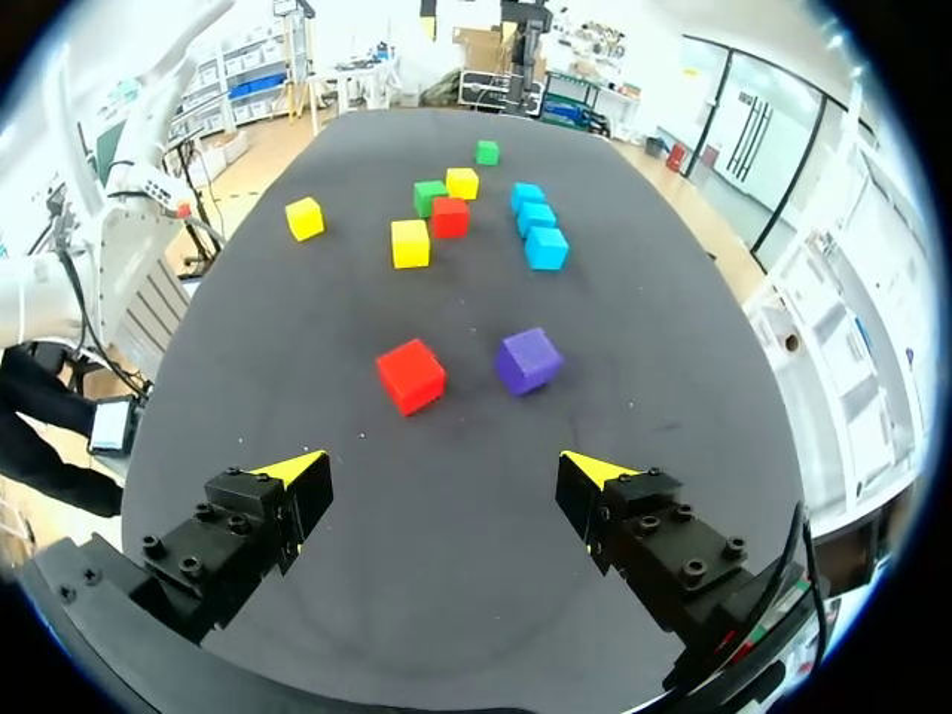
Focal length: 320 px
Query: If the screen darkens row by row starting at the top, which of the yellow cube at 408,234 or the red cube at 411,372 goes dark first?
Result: the yellow cube
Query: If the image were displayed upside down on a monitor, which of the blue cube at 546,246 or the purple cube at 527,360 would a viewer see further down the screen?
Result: the blue cube
